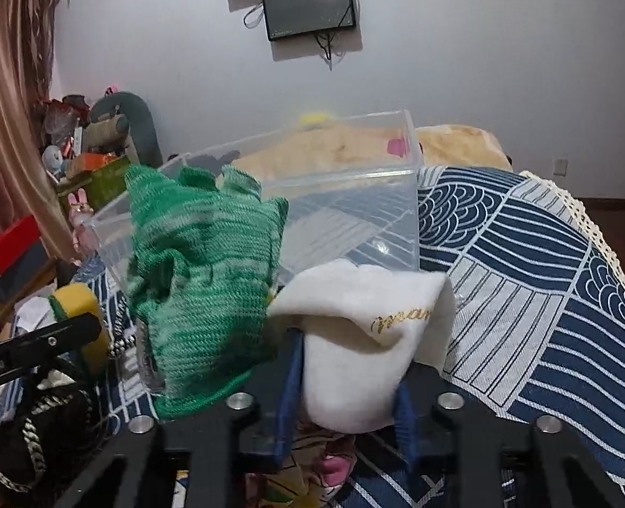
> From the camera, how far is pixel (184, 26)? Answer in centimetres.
128.6 centimetres
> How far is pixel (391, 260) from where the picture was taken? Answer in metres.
0.187 metres
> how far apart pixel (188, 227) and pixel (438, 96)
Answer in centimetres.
151.9 centimetres
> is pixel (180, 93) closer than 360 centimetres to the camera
yes
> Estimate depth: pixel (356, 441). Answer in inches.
4.6 inches
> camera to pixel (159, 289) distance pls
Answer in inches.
4.8 inches
